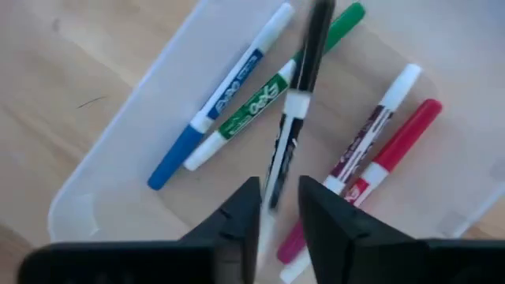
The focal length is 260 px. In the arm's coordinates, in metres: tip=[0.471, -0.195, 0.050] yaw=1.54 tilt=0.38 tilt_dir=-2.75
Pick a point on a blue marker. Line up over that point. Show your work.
Blue marker: pixel (200, 123)
Where the gripper would land: (287, 171)
Gap right in the image ≈ -0.050 m
Gap up in the image ≈ 0.028 m
Image right, in the arm's axes = (cos(yaw), sin(yaw)) = (cos(1.54), sin(1.54)) = (0.031, 1.000)
Image up, in the arm's axes = (-sin(yaw), cos(yaw)) = (-1.000, 0.031)
Move = gap right · image right + gap up · image up = -0.050 · (0.031, 1.000) + 0.028 · (-1.000, 0.031) = (-0.030, -0.049) m
New position = tip + move = (0.471, -0.195) + (-0.030, -0.049) = (0.441, -0.244) m
Distance to move = √((-0.030)² + (-0.049)²) = 0.057 m
Lined up to begin with (within 0.02 m)? 0.057 ≥ 0.02, so no
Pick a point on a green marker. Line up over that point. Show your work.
Green marker: pixel (348, 20)
Where the gripper would land: (287, 171)
Gap right in the image ≈ 0.032 m
Gap up in the image ≈ 0.084 m
Image right, in the arm's axes = (cos(yaw), sin(yaw)) = (cos(1.54), sin(1.54)) = (0.031, 1.000)
Image up, in the arm's axes = (-sin(yaw), cos(yaw)) = (-1.000, 0.031)
Move = gap right · image right + gap up · image up = 0.032 · (0.031, 1.000) + 0.084 · (-1.000, 0.031) = (-0.083, 0.035) m
New position = tip + move = (0.471, -0.195) + (-0.083, 0.035) = (0.388, -0.160) m
Distance to move = √((-0.083)² + 0.035²) = 0.090 m
Lined up to begin with (within 0.02 m)? 0.090 ≥ 0.02, so no
